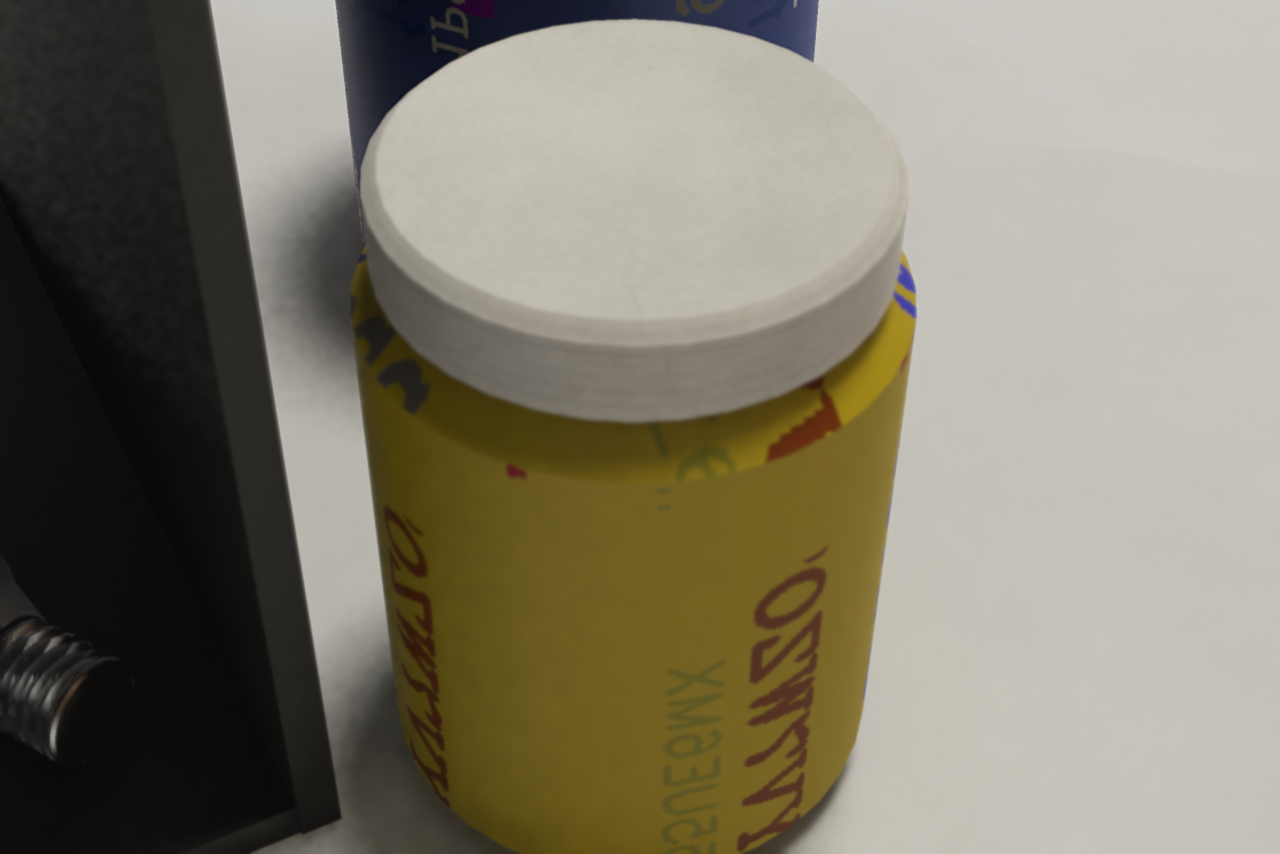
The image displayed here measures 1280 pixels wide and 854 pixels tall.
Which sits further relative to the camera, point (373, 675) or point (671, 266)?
point (373, 675)

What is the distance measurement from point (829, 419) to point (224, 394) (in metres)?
0.07

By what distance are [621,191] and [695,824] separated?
0.301ft

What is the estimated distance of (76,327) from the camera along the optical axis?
0.34 meters

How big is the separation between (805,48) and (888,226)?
0.409 ft

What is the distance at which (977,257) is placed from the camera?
0.39 meters

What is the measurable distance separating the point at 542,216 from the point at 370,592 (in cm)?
11.4

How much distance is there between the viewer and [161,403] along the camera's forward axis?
27.3 cm

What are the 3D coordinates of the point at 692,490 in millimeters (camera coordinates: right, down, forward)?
(6, 7, 222)

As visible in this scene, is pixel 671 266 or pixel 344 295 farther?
pixel 344 295

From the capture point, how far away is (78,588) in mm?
312

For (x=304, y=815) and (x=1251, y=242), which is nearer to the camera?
(x=304, y=815)

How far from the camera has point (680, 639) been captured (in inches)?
9.43

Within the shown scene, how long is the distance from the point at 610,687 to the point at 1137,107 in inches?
9.36

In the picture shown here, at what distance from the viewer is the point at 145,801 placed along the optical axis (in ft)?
0.92

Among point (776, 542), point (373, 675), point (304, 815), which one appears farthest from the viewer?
point (373, 675)

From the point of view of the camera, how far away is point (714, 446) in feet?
0.73

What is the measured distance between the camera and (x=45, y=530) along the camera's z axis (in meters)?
0.32

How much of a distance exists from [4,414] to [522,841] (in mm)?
132

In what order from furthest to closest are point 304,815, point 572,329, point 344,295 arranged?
1. point 344,295
2. point 304,815
3. point 572,329

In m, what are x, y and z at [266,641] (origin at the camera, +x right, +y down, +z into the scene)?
(-0.049, 0.028, 0.255)

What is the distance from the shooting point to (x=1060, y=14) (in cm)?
45.6

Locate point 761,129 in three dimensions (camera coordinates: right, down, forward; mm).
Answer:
(15, -36, 237)
